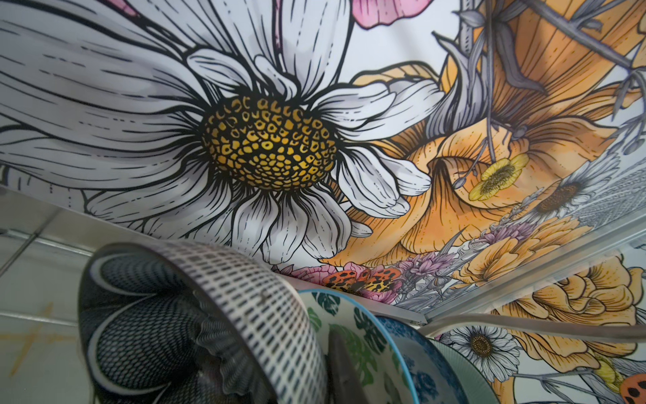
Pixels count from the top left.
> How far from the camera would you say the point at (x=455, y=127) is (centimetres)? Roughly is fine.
From the viewpoint of this photo, the point at (x=455, y=127) is 20 centimetres away.
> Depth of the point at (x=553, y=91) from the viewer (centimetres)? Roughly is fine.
The range from the camera to the point at (x=553, y=91) is 20 centimetres.
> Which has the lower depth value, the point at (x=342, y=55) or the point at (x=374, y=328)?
Looking at the point at (x=342, y=55) and the point at (x=374, y=328), the camera sits closer to the point at (x=374, y=328).
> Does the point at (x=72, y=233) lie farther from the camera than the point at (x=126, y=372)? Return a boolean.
True
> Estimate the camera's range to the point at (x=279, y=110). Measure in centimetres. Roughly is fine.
From the lens, the point at (x=279, y=110) is about 16 centimetres away.
